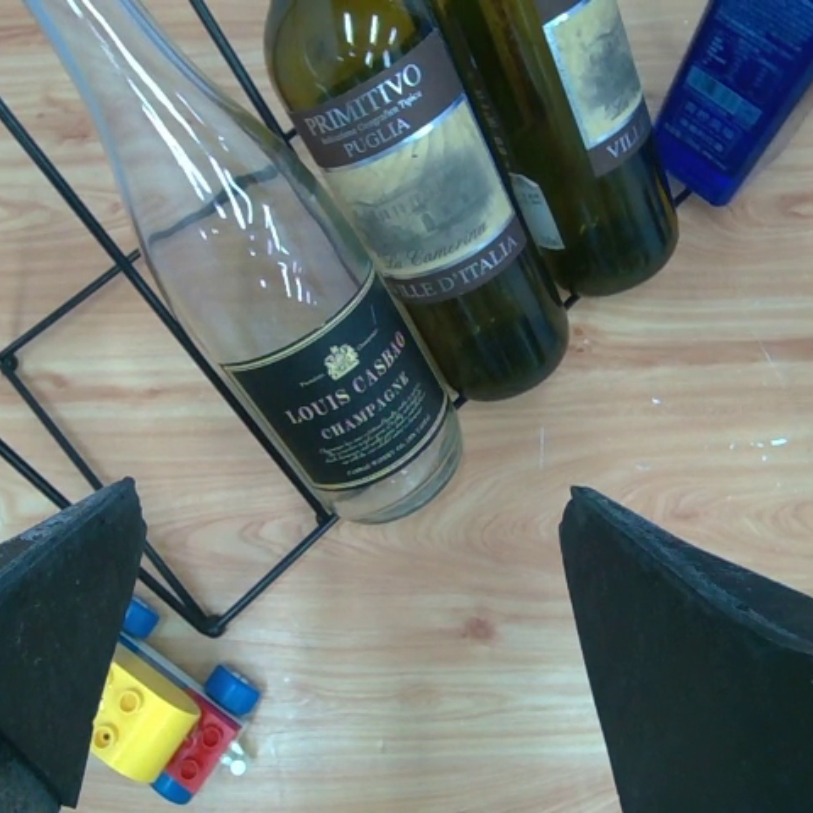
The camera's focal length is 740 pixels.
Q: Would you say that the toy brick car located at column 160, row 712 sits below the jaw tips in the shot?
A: Yes.
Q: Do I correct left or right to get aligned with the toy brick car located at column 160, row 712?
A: My answer: left.
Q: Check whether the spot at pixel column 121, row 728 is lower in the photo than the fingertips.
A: Yes.
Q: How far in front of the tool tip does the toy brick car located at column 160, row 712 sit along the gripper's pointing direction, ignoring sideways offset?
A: 1.0 cm forward.
